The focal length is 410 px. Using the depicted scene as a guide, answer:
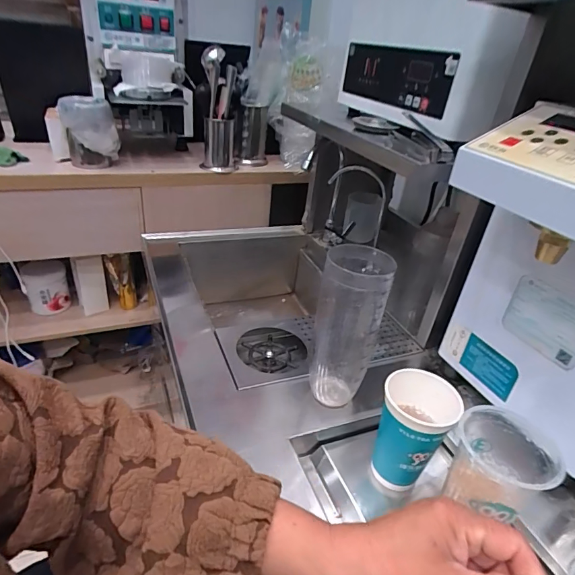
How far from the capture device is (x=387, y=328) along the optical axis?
764 mm

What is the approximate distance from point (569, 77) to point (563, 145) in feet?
0.68

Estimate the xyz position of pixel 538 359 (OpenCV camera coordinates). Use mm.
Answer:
(321, 92, 522)

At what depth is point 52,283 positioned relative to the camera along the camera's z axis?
1216 millimetres

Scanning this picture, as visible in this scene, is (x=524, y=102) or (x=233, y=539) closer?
(x=233, y=539)

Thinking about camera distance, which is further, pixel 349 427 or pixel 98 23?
pixel 98 23

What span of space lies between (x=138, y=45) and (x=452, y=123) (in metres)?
0.95

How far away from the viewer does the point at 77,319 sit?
1.25 meters

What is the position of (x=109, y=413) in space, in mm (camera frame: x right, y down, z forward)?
(-133, 94, 305)

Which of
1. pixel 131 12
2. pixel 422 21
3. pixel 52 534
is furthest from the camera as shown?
pixel 131 12

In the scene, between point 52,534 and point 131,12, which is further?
point 131,12

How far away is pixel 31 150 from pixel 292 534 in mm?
1212

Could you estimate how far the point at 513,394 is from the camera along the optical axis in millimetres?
553

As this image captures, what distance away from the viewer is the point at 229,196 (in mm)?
1145

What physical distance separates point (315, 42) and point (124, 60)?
488 millimetres

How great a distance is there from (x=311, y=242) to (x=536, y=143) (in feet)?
2.37

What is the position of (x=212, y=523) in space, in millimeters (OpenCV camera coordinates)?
(-46, 144, 249)

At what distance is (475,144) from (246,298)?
2.659 feet

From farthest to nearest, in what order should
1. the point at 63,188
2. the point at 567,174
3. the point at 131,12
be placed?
the point at 131,12, the point at 63,188, the point at 567,174

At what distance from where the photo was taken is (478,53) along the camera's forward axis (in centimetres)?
53.4

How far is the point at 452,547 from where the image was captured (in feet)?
0.78

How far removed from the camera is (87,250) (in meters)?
1.07

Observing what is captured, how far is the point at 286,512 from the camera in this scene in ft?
0.86
